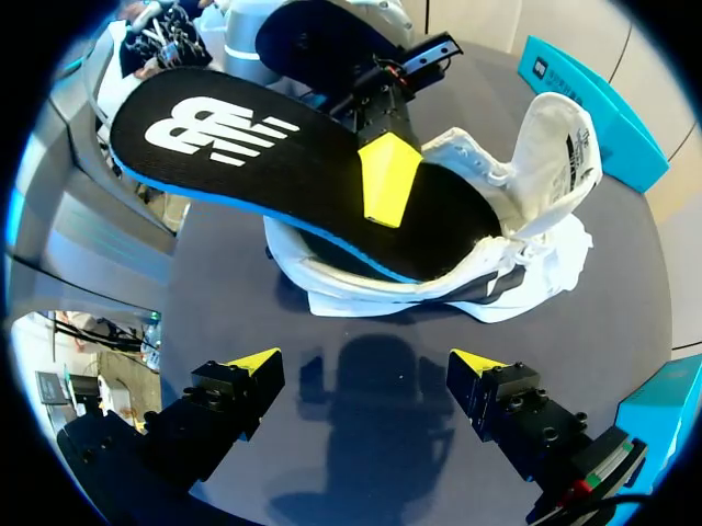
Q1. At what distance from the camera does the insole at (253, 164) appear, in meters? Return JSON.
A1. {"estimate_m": 0.064}

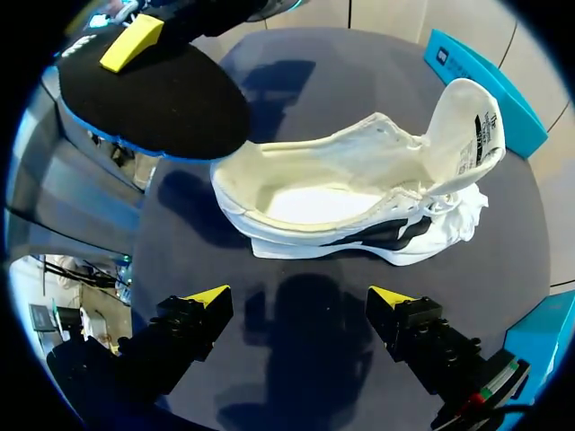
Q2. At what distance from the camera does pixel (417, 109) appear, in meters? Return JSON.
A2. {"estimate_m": 0.258}

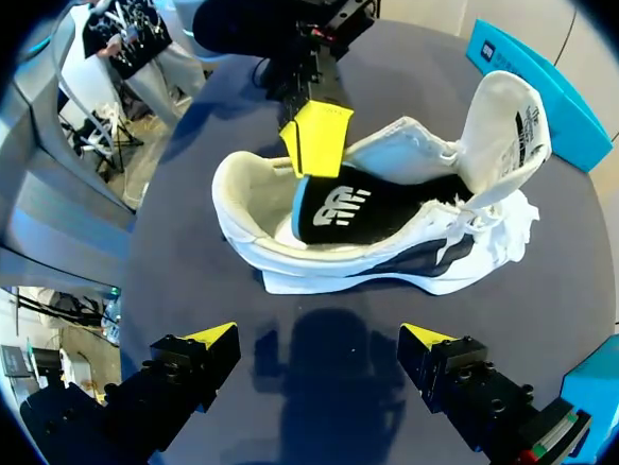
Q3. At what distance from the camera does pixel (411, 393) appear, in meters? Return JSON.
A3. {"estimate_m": 0.150}

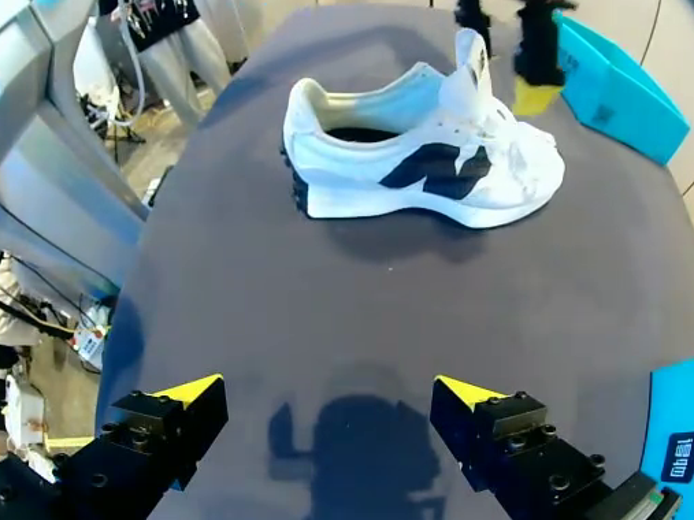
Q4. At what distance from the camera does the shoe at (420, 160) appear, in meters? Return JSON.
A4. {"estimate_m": 0.212}

